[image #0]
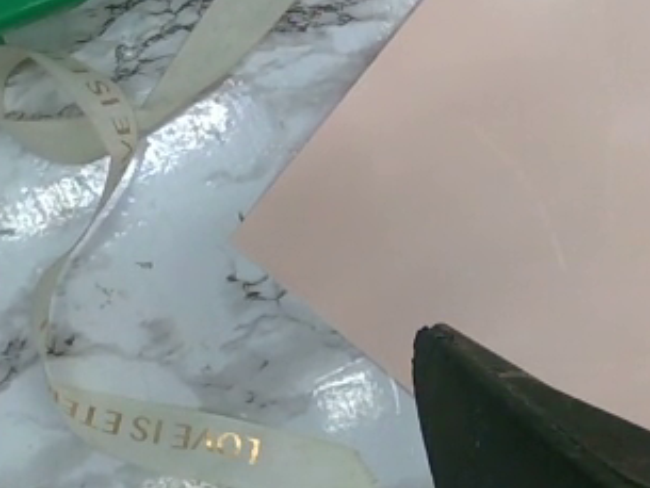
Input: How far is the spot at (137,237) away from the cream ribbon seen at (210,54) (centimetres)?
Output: 7.3
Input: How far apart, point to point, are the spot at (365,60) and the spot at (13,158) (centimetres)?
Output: 13.6
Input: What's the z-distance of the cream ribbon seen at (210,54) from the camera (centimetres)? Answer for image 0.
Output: 30.6
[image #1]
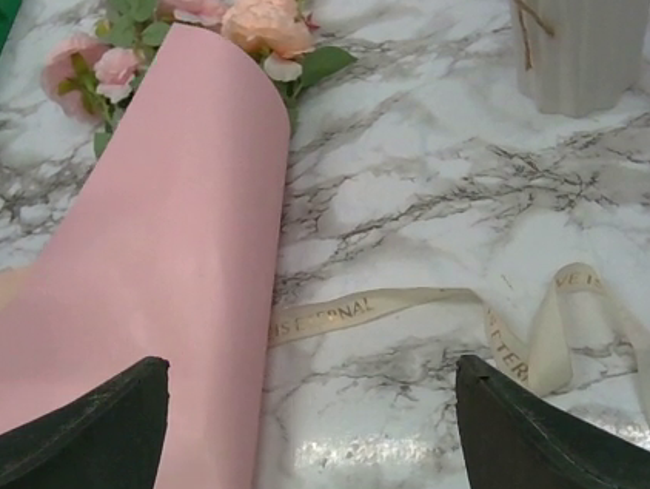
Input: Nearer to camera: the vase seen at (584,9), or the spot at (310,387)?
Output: vase seen at (584,9)
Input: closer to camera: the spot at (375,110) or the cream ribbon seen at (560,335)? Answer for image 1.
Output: cream ribbon seen at (560,335)
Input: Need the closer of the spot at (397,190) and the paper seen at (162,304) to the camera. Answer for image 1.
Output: paper seen at (162,304)
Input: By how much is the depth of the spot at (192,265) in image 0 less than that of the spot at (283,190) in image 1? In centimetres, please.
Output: 14.8
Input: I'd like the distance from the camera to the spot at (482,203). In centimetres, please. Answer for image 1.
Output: 42.4
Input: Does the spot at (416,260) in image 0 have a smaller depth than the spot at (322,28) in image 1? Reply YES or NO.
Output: YES.
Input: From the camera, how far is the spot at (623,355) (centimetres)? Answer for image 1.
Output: 34.9
